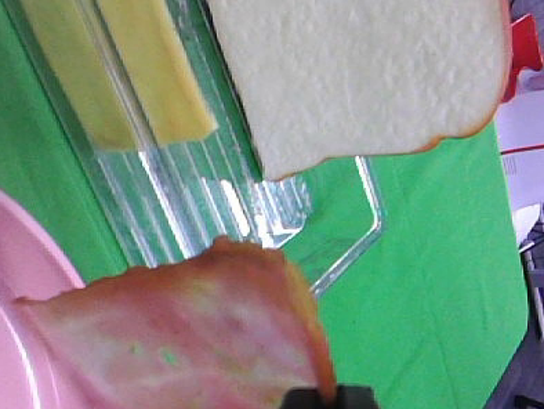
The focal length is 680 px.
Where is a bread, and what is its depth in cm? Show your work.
Location: (370, 55)
Edge pixels: (230, 71), (507, 14)
Apparent span = √((507 - 230)² + (71 - 14)²) = 283 px
True span ≈ 13.1 cm
Distance = focal length · true span / apparent span = 680 · 13.1 / 283 = 31.5 cm
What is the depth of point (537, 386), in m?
2.760
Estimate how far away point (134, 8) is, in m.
0.212
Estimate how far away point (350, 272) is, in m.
0.419
